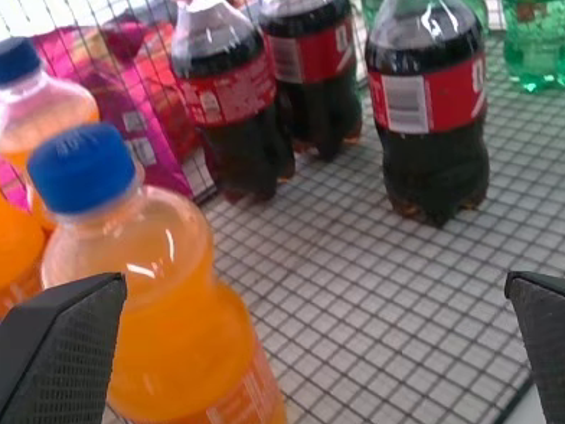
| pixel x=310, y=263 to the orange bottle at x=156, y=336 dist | 168 mm |
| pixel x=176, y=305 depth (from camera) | 175 mm |
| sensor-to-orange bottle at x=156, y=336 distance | 176 mm |
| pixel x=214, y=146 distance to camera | 364 mm |
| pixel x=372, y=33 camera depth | 294 mm |
